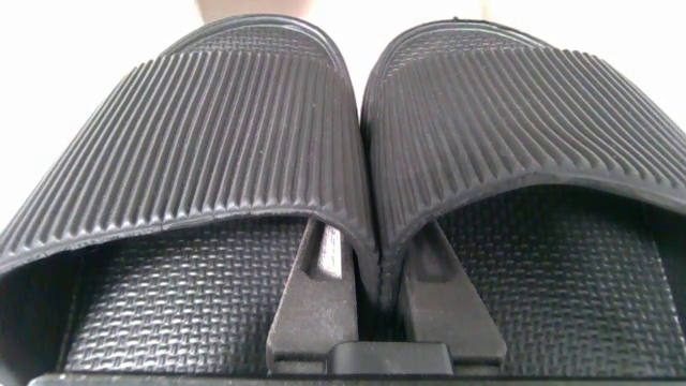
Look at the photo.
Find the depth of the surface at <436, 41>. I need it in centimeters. Somewhere near 14.4cm.
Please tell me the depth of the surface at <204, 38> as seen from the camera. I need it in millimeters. Estimated at 141mm.
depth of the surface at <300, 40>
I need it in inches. Its depth is about 5.9in.
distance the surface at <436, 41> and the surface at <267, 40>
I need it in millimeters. I'd say 70mm.
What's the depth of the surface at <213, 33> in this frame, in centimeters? 14.3cm from the camera.
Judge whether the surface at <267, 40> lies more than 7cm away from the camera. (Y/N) Y.
